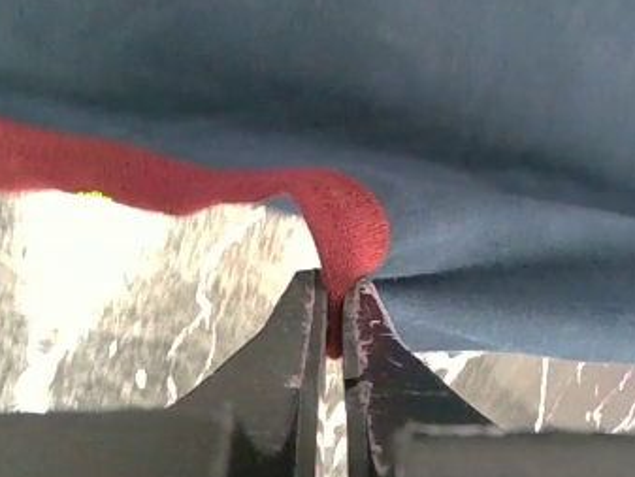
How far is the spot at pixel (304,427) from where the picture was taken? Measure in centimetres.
About 7.4 cm.

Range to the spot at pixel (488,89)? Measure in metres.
About 0.235 m.

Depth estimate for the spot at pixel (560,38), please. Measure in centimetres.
About 23.7 cm.

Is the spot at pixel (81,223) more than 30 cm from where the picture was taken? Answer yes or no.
No.

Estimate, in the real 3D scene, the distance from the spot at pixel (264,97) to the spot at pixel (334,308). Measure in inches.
About 3.9 in.

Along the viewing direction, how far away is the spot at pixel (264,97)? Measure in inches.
About 8.3 in.

